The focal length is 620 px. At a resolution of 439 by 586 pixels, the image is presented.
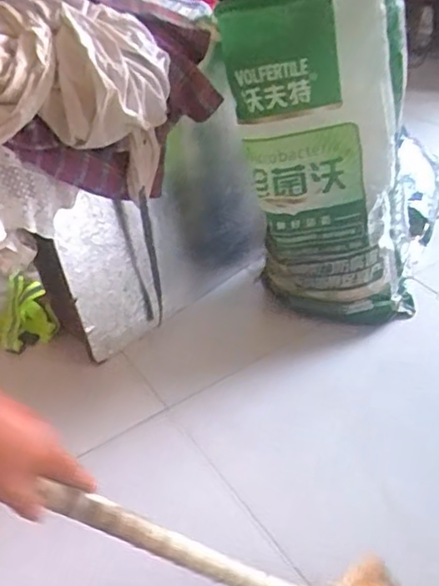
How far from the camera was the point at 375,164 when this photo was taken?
1.313m

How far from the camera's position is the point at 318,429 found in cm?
144.0

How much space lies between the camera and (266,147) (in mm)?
1306

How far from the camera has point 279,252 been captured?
1.436 metres

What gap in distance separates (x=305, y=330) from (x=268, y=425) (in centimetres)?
25.5

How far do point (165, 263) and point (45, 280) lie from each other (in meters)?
0.307

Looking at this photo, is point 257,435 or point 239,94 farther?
point 257,435

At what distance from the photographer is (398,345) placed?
1491mm

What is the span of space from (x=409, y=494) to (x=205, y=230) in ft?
2.714

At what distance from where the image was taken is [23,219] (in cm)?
115.4

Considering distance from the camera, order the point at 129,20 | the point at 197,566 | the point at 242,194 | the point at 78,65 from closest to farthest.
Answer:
the point at 197,566 < the point at 78,65 < the point at 129,20 < the point at 242,194

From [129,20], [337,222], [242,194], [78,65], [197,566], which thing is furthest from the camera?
[242,194]

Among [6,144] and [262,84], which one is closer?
[6,144]

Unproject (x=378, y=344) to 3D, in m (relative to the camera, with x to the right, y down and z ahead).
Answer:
(0.385, 0.125, 1.491)

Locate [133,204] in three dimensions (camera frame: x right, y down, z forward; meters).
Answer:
(-0.188, -0.193, 1.360)

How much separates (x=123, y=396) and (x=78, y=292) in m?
0.262

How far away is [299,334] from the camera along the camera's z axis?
5.071ft

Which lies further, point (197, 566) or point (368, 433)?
point (368, 433)

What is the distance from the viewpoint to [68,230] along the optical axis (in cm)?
128.6

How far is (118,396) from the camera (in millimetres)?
1427

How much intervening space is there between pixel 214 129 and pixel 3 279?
2.347 feet

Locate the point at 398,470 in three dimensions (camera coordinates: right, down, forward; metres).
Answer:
(0.402, 0.398, 1.372)

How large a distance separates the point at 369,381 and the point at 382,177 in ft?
1.562
